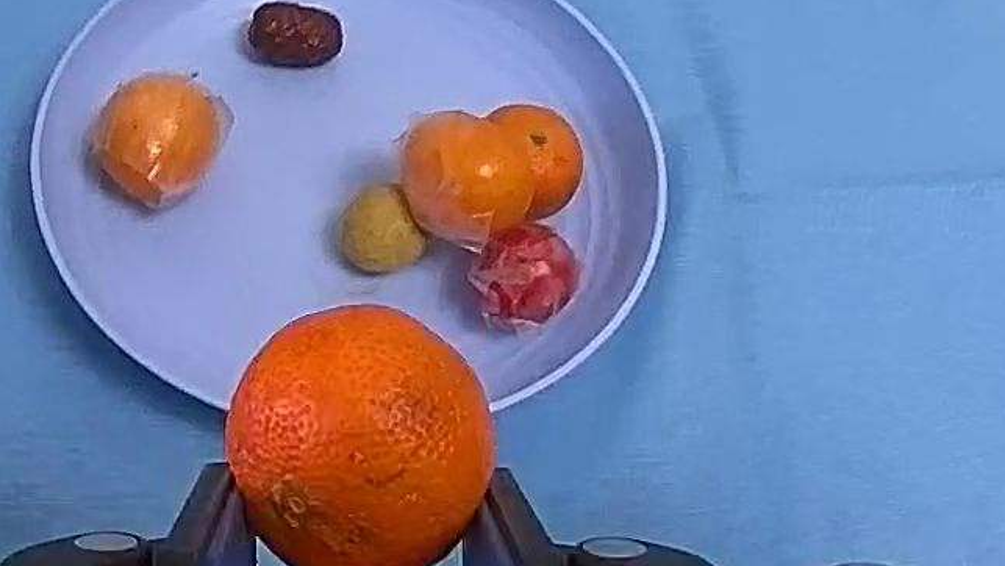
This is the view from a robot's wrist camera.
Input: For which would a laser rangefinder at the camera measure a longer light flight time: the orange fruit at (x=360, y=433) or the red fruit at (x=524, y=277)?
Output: The red fruit
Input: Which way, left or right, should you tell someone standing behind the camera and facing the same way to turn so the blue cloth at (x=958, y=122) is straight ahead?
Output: Right
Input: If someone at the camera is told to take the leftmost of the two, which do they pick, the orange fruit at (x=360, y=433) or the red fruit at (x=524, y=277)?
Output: The orange fruit
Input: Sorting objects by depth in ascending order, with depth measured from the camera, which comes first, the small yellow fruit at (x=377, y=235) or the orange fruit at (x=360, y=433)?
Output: The orange fruit
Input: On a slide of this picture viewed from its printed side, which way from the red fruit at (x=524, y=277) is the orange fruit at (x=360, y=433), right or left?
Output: Left
